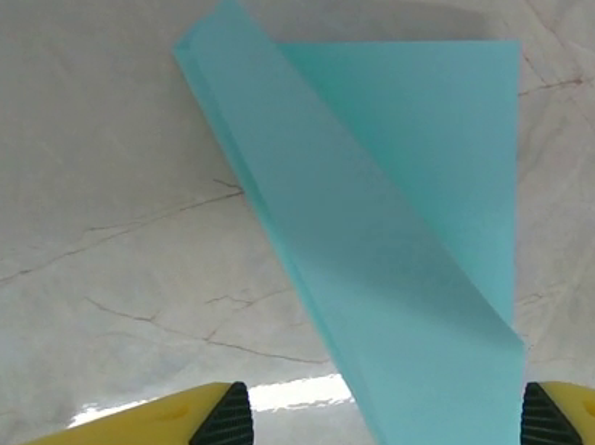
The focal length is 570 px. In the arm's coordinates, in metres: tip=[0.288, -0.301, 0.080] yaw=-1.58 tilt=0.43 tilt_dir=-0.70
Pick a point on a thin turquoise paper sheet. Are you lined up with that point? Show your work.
Thin turquoise paper sheet: pixel (370, 151)
Spot straight below the gripper: (320, 302)
Error right in the picture ≈ 0.014 m
Error up in the picture ≈ 0.039 m
Picture right, in the arm's axes = (cos(yaw), sin(yaw)) = (cos(-1.58), sin(-1.58)) = (-0.009, -1.000)
Picture up, in the arm's axes = (-sin(yaw), cos(yaw)) = (1.000, -0.009)
Move = error right × picture right + error up × picture up = 0.014 × (-0.009, -1.000) + 0.039 × (1.000, -0.009) = (0.039, -0.014) m
Goal = tip + move = (0.288, -0.301) + (0.039, -0.014) = (0.327, -0.315) m
Distance to move = √(0.039² + (-0.014)²) = 0.041 m
Lined up (within 0.02 m)? 0.041 ≥ 0.02, so no
